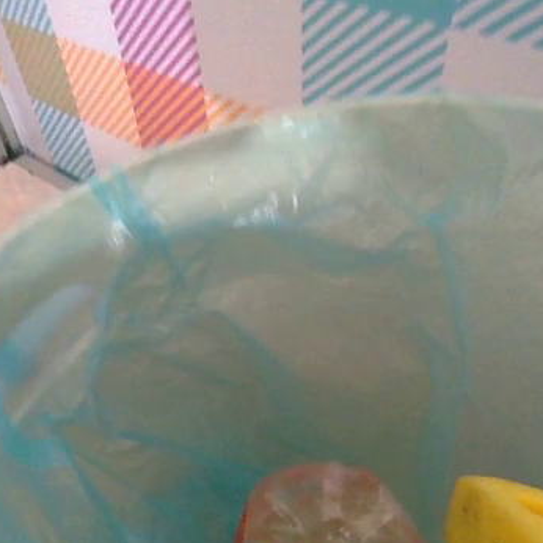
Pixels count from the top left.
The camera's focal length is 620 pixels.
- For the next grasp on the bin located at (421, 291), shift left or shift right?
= right
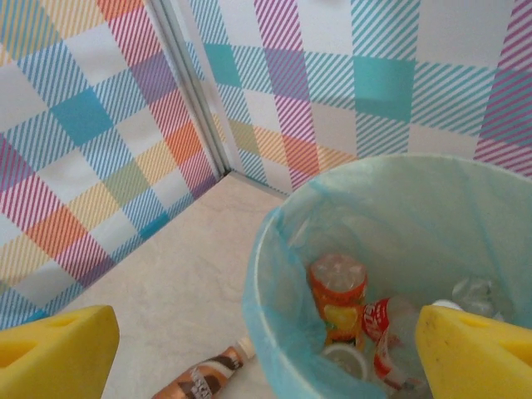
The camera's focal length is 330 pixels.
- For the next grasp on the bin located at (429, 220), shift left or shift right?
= right
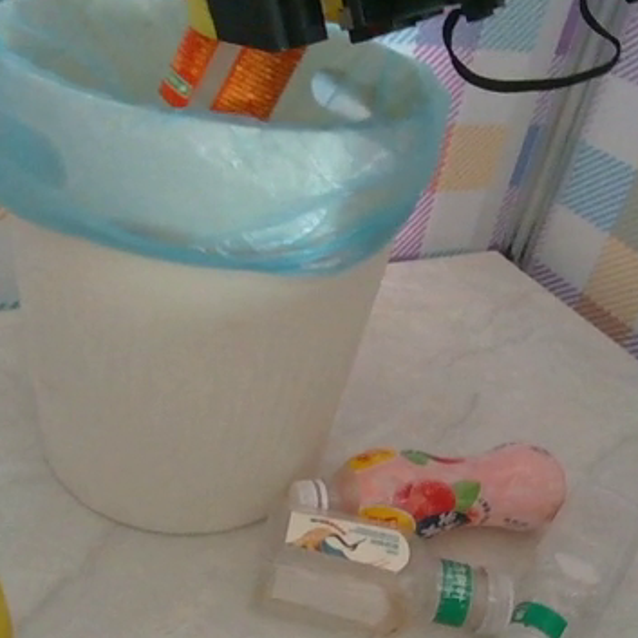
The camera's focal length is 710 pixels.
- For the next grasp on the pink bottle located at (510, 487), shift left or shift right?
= right
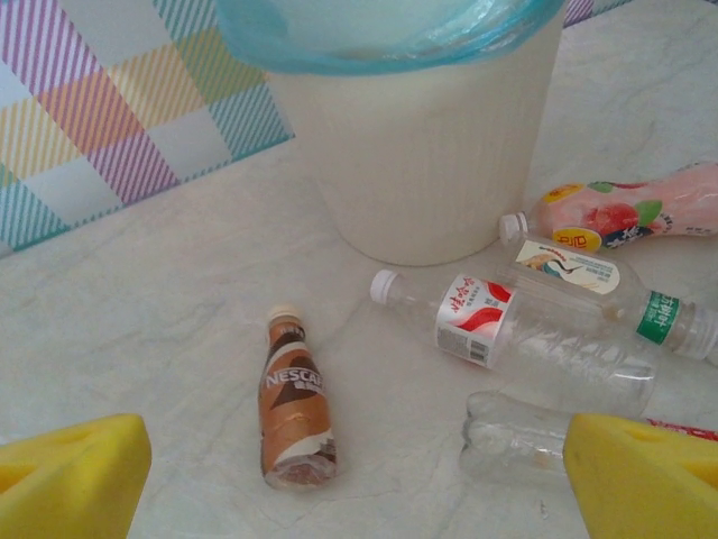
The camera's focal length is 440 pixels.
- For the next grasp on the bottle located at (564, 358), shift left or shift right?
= right
